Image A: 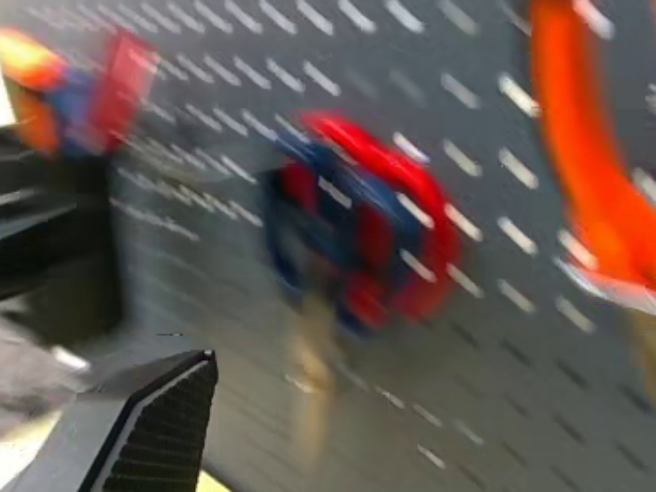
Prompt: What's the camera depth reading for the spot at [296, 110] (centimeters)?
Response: about 26.7 cm

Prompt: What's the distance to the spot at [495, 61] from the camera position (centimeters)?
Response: about 19.8 cm

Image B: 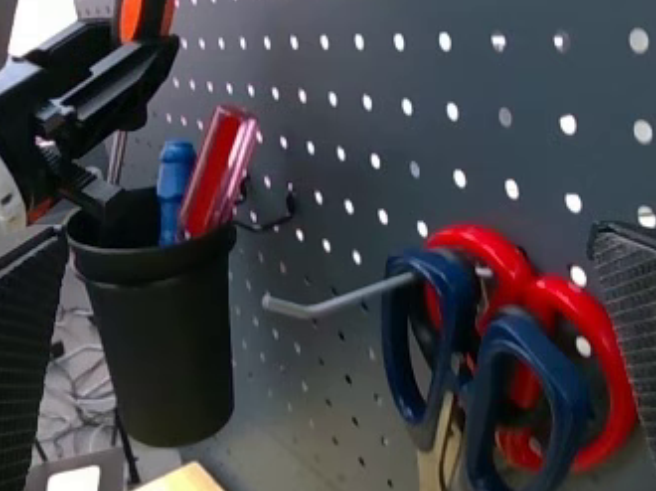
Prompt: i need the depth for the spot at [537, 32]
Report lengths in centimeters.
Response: about 21.4 cm

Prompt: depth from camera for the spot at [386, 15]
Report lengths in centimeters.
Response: about 26.6 cm

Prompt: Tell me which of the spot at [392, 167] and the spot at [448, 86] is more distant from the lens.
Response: the spot at [392, 167]

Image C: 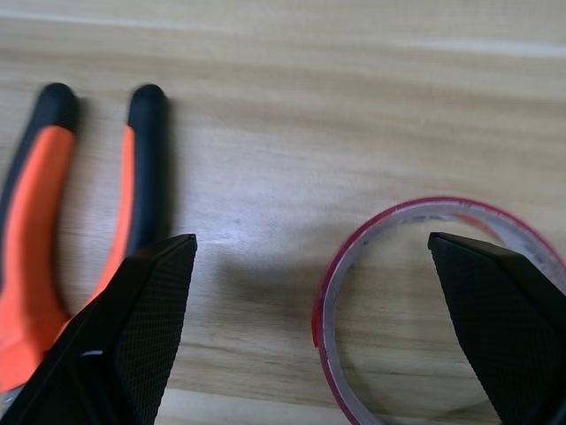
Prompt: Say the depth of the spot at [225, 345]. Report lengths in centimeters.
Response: about 12.5 cm

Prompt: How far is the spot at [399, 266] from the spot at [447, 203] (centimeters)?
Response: about 3.1 cm

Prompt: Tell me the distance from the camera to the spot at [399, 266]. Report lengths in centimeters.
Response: about 12.9 cm

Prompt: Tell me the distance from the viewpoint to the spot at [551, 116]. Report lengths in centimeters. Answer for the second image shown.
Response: about 22.1 cm

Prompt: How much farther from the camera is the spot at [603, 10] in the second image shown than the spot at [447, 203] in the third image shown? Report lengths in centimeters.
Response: 6.3 cm

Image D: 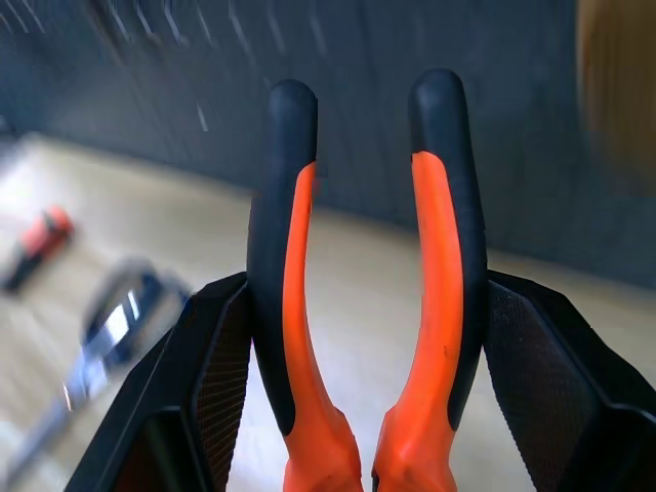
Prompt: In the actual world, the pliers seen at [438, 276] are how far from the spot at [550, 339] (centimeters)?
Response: about 2.5 cm

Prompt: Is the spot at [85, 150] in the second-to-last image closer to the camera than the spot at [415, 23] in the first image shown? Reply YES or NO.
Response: YES

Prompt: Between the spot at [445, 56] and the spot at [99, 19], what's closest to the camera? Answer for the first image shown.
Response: the spot at [445, 56]

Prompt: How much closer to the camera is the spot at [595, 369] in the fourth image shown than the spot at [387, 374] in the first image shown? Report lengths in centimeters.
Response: 22.2 cm

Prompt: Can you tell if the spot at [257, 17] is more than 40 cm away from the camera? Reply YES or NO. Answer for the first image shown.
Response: NO

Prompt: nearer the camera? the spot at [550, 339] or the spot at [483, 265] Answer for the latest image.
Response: the spot at [550, 339]

